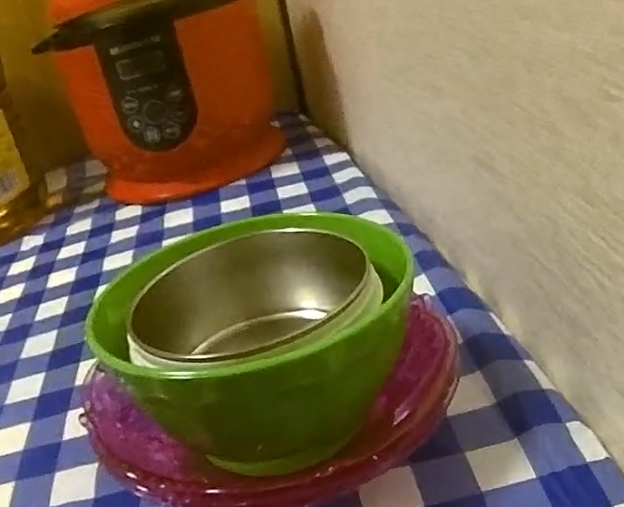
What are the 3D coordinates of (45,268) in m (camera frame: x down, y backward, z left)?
(0.007, -0.621, 0.253)

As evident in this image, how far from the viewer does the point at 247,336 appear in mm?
352

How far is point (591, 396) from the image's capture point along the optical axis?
32.1 centimetres

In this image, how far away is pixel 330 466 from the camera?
0.879 feet

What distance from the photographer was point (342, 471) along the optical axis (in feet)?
0.86

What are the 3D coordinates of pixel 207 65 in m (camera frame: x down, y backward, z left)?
(-0.184, -0.635, 0.096)

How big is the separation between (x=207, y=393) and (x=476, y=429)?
15.0 cm

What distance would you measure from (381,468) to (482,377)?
12.0 cm

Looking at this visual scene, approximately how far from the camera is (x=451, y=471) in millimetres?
309

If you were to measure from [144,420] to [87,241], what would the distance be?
0.38 metres

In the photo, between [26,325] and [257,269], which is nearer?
[257,269]

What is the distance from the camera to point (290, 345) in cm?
26.6

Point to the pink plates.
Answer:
[142,429]

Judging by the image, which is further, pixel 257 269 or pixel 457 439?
pixel 257 269

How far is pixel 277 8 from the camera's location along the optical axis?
855 mm

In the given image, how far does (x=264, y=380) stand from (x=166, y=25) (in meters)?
0.45

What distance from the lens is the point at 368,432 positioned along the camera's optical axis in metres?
0.29

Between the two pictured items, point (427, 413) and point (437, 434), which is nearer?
point (427, 413)
